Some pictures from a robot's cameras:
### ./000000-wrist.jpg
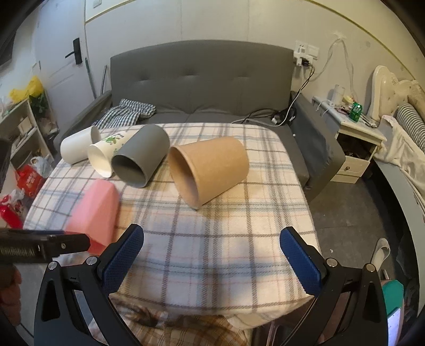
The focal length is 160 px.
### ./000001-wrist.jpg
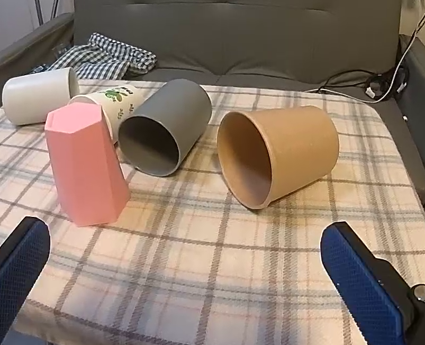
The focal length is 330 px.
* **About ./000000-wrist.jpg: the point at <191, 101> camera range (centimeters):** 88.6
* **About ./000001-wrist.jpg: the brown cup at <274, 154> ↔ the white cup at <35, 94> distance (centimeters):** 31.9
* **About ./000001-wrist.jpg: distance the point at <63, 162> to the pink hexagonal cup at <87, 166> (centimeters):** 2.0
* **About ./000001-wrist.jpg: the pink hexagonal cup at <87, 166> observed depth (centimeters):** 24.5
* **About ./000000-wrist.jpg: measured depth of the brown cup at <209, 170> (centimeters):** 18.7
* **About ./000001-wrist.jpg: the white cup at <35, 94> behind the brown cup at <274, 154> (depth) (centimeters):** 12.7
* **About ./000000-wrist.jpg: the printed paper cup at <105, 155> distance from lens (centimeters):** 23.7
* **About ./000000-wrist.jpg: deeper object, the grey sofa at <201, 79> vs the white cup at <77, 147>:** grey sofa
